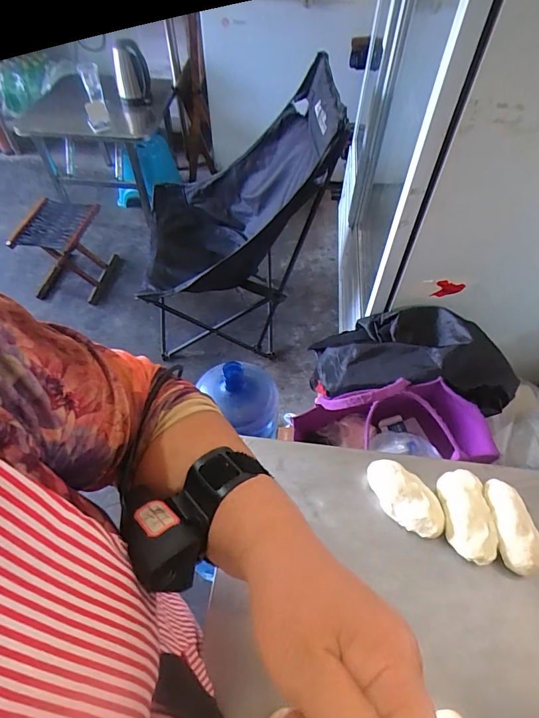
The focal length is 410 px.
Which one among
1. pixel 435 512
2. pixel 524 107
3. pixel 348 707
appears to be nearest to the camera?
pixel 348 707

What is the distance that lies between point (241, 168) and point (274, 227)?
46.9cm

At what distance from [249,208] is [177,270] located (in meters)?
0.350

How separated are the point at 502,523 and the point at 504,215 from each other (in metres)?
0.594

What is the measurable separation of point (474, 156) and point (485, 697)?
2.488 feet

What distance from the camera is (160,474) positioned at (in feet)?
0.933

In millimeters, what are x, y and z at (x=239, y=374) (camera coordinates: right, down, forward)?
(-80, 41, 1072)

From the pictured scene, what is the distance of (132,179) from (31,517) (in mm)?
1853

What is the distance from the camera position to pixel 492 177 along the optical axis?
0.724 meters

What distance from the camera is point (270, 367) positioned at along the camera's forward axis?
155.9 centimetres

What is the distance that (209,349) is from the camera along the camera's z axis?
1.616m

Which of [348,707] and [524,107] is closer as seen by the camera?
[348,707]

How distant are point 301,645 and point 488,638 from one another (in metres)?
0.367

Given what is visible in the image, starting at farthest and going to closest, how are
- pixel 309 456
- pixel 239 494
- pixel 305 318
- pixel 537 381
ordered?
pixel 305 318
pixel 537 381
pixel 309 456
pixel 239 494

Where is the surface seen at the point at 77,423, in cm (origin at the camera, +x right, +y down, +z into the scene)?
(-11.5, 3.9, 24.4)

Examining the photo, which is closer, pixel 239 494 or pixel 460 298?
pixel 239 494

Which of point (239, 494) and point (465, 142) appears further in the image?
point (465, 142)

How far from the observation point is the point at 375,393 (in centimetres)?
66.2

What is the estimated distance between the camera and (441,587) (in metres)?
0.444

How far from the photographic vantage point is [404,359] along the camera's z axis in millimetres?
859

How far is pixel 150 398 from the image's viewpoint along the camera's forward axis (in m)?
0.323

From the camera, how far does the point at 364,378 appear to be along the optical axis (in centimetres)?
86.0

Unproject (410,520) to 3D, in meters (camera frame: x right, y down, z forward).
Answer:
(0.163, 0.187, 0.468)
